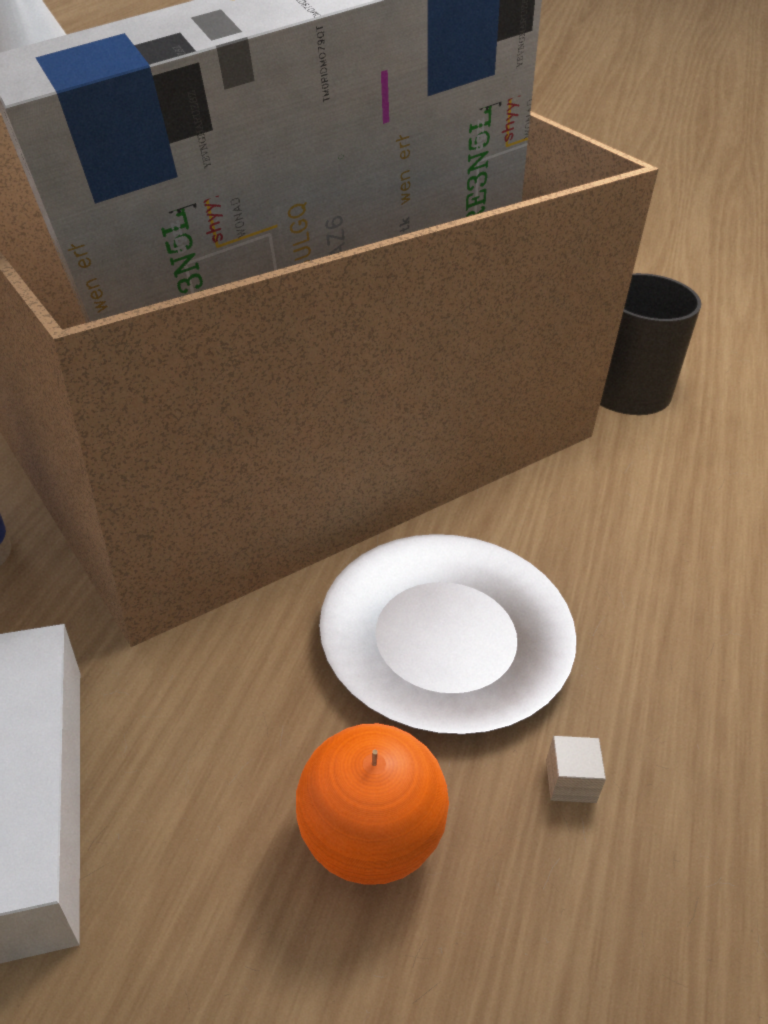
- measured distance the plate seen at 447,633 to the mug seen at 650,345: 0.306 metres
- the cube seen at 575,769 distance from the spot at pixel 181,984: 0.219 metres
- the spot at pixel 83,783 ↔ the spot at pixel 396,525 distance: 0.271 metres
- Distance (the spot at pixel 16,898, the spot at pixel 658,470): 0.527 metres
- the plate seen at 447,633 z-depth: 0.556 metres
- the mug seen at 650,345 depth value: 0.698 metres
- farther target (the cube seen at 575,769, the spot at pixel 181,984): the cube seen at 575,769
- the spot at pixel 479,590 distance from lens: 0.584 metres
